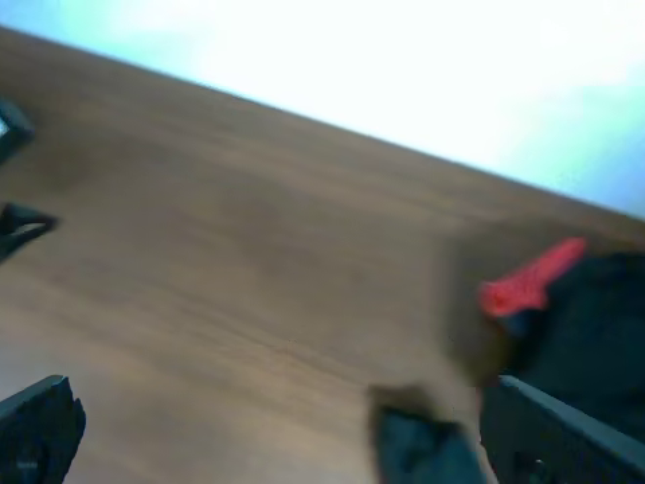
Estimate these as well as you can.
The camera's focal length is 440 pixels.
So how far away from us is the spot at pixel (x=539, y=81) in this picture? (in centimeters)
The depth is 59.8 centimeters.
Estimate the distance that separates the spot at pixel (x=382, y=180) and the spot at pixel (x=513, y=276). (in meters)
I'd say 0.241 meters.
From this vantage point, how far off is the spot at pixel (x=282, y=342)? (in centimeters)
It's roughly 57.2 centimeters from the lens.
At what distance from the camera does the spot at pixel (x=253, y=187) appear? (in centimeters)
That's 67.7 centimeters.
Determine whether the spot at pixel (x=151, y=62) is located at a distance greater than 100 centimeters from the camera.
no
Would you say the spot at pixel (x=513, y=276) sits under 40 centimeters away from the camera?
no
